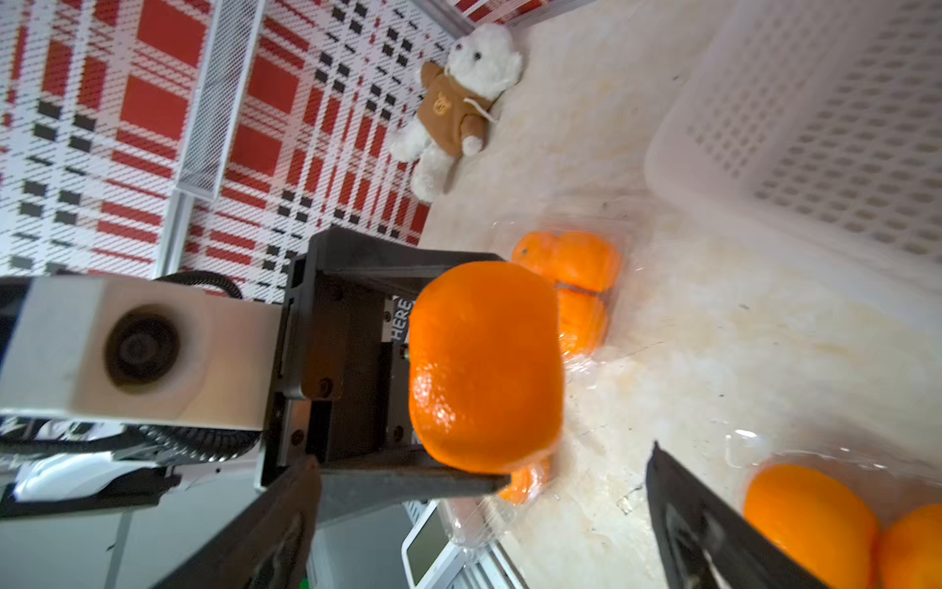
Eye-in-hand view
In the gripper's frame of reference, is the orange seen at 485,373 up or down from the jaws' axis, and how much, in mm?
up: 25
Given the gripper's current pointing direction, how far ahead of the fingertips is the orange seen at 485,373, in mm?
14
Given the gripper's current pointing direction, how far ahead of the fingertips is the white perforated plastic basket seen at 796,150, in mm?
233
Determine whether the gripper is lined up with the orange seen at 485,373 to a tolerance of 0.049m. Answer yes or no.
Yes
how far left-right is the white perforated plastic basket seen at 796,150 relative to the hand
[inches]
right: 10.5
